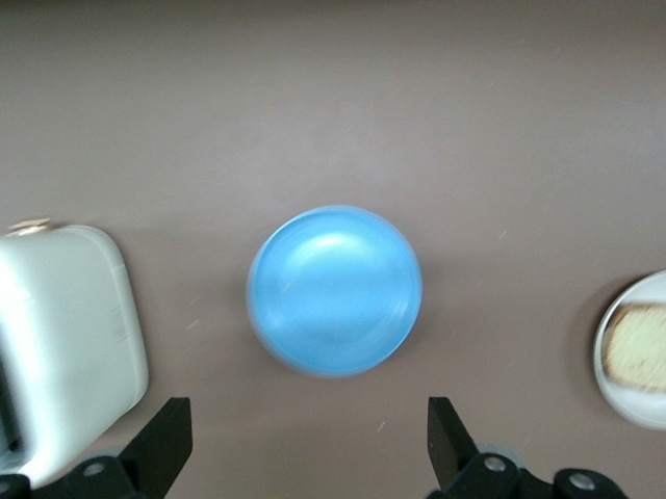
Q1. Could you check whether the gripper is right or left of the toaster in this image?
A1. Right.

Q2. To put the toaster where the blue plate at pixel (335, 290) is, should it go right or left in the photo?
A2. Right.

